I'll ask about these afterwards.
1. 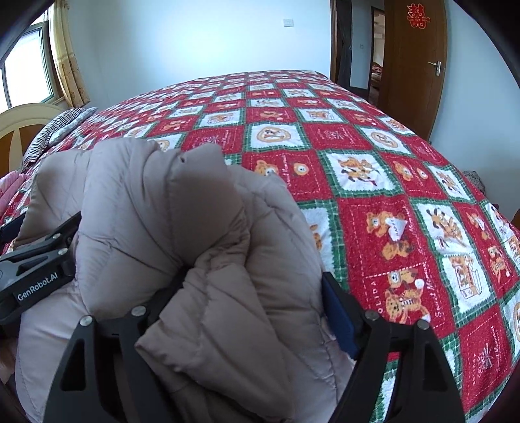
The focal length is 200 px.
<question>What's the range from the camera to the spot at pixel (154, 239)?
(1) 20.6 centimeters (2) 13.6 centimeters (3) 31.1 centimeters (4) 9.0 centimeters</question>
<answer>(4) 9.0 centimeters</answer>
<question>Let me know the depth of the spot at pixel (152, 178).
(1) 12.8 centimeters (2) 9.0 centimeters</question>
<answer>(2) 9.0 centimeters</answer>
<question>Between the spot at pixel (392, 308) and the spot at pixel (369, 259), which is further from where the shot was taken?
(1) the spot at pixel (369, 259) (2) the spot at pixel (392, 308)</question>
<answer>(1) the spot at pixel (369, 259)</answer>
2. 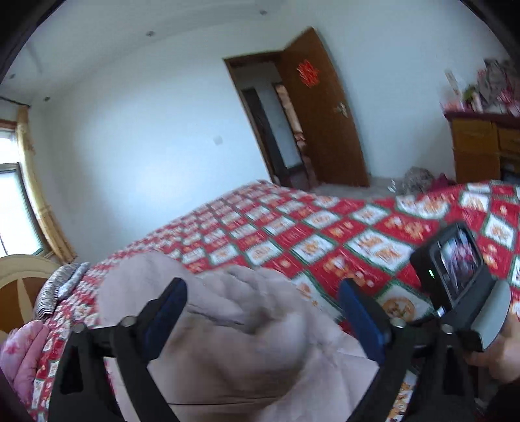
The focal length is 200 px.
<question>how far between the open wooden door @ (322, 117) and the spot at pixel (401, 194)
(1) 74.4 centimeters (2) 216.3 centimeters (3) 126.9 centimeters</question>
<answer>(3) 126.9 centimeters</answer>
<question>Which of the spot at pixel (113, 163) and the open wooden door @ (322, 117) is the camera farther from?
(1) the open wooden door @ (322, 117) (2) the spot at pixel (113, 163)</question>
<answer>(1) the open wooden door @ (322, 117)</answer>
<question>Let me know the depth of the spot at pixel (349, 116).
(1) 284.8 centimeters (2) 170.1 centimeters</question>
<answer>(2) 170.1 centimeters</answer>
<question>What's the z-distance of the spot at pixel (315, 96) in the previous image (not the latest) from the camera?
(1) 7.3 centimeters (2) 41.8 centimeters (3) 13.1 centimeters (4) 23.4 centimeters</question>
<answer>(2) 41.8 centimeters</answer>
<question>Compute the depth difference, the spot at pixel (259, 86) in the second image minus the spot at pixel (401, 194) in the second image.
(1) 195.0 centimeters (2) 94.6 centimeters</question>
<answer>(1) 195.0 centimeters</answer>
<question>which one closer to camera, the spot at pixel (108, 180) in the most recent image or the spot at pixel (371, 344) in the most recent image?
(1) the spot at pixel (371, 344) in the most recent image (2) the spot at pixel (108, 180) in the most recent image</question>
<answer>(1) the spot at pixel (371, 344) in the most recent image</answer>
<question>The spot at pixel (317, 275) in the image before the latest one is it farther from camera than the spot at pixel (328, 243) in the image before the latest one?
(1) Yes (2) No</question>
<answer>(2) No</answer>
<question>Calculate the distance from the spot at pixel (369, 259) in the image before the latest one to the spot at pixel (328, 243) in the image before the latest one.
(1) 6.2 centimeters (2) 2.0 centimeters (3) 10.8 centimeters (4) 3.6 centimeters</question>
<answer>(4) 3.6 centimeters</answer>
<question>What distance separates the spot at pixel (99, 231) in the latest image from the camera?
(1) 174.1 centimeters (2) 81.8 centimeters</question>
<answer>(1) 174.1 centimeters</answer>
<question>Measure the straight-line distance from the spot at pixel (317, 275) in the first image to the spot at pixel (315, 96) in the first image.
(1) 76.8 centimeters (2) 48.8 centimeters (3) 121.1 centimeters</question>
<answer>(2) 48.8 centimeters</answer>
